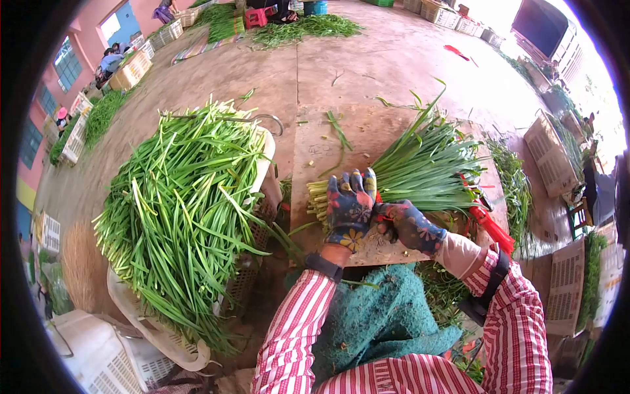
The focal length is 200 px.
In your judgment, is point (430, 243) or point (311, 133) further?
point (311, 133)

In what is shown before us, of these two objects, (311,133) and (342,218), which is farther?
(311,133)

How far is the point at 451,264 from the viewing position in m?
0.26

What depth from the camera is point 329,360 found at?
11.58 inches

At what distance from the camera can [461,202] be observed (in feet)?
1.27

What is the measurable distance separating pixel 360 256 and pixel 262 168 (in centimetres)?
29.6

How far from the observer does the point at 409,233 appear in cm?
29.4

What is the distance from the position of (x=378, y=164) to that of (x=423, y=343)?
0.39 metres

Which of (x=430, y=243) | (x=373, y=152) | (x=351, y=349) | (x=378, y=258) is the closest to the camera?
(x=430, y=243)

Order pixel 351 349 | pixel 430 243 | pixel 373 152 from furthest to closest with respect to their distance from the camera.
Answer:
pixel 373 152
pixel 351 349
pixel 430 243

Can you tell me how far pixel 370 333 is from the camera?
1.015 feet

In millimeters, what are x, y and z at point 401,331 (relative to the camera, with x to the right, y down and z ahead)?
(157, 273, 327)

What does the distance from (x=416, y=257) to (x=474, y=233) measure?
185 mm

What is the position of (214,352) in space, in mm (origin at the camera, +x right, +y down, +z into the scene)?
(-246, 343, 301)

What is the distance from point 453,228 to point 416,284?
0.543 feet

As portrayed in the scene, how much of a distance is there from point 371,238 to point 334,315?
0.17m

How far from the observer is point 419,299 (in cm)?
35.1

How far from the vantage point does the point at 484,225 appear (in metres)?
0.40

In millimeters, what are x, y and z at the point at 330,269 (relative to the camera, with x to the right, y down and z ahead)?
(10, 108, 298)

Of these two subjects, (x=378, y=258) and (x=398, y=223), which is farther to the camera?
(x=378, y=258)

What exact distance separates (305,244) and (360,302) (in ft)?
0.53

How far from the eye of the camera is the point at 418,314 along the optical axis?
0.33 metres

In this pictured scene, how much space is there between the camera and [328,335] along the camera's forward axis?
302 mm
